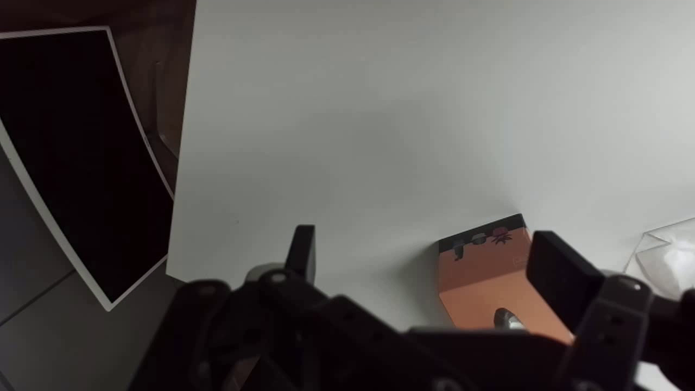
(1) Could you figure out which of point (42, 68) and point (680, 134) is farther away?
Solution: point (42, 68)
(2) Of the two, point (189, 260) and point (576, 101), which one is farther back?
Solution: point (189, 260)
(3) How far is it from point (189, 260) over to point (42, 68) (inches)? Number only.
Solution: 34.9
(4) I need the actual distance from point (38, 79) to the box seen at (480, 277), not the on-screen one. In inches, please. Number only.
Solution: 51.3
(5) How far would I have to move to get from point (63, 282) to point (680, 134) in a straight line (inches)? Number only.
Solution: 57.2
